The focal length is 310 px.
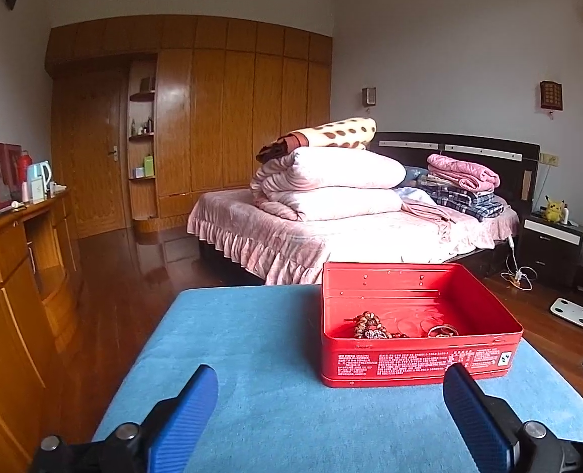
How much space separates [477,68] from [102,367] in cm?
347.2

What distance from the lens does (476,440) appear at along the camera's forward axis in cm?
6.4

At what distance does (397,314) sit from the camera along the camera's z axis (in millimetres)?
462

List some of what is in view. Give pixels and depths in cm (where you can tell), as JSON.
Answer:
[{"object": "brown bead bracelet", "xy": [367, 327]}, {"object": "blue table", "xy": [330, 467], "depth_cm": 21.0}, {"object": "red tin box", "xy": [418, 360], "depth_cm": 29.3}]

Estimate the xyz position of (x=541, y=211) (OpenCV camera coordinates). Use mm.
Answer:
(1893, -273, 1803)

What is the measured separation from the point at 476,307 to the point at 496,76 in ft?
8.911

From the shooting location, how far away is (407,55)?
110.82 inches

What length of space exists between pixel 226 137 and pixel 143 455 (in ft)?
12.052

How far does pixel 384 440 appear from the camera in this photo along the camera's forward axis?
232 millimetres

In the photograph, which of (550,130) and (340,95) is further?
(340,95)

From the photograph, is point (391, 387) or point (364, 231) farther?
point (364, 231)

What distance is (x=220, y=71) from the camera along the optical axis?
3185 millimetres

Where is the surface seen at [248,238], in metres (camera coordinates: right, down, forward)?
(-0.214, 0.009, 1.532)

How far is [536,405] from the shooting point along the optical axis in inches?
9.02

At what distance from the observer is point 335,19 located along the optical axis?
3628 millimetres

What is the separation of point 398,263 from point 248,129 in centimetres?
341.1

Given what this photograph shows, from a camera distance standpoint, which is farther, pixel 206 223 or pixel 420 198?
pixel 206 223

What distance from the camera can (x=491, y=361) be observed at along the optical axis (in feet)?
0.940
